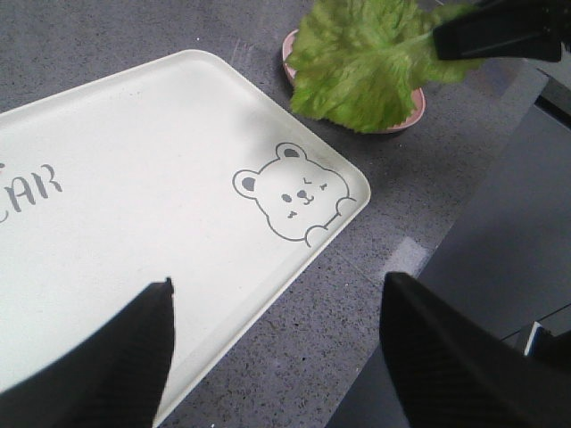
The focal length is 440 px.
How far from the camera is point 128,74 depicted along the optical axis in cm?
45.1

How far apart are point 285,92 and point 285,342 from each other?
0.307 meters

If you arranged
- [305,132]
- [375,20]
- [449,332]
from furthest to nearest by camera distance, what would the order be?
[305,132] > [375,20] > [449,332]

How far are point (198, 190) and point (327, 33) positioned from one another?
17.5 centimetres

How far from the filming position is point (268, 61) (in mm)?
564

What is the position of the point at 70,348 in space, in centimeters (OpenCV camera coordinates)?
(-13.1, 9.8, 28.5)

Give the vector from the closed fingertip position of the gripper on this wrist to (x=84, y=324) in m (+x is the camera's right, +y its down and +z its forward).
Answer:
(-0.127, 0.056, 0.176)

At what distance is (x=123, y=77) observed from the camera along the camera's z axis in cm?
44.8

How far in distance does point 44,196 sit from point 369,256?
283 millimetres

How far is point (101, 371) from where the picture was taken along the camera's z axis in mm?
74

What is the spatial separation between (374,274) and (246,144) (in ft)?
0.584

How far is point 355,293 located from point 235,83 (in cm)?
26.9

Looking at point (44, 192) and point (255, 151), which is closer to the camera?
point (44, 192)

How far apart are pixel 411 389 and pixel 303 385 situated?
0.242m

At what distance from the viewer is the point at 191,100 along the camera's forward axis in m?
0.464

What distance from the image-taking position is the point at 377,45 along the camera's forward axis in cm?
35.0

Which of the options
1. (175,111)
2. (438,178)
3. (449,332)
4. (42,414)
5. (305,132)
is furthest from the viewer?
(438,178)

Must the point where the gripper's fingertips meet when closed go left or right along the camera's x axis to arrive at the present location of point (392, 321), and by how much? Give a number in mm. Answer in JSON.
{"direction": "right", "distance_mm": 29}

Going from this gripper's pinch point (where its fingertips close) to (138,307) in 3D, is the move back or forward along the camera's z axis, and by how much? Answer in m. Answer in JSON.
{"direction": "back", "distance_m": 0.023}

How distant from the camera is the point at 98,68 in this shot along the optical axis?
45.8cm

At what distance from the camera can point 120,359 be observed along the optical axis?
8.1cm

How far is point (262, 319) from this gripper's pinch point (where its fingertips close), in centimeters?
23.2

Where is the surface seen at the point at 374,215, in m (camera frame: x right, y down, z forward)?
(0.102, 0.020, 0.451)

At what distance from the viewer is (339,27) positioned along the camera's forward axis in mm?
366

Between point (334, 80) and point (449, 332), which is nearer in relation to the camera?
point (449, 332)

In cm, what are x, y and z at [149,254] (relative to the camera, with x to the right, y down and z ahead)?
(-9.7, 4.6, 34.1)

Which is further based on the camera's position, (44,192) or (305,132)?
(305,132)
